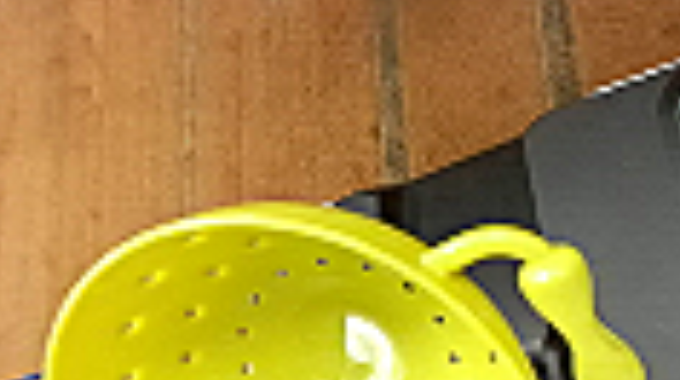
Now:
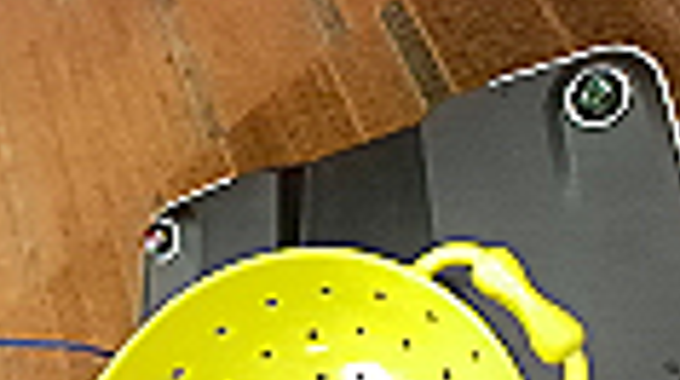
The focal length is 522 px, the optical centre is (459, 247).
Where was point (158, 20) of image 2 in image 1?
out of view
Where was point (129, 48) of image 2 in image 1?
out of view
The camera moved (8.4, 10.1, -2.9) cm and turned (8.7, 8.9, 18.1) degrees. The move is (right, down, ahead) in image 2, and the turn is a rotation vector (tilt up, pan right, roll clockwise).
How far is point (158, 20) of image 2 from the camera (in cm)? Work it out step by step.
Same point in image 1: out of view, so can't triangulate
Depth by eye ≈ 111.0 cm
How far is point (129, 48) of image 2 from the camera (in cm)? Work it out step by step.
Same point in image 1: out of view, so can't triangulate
Depth by eye ≈ 113.7 cm
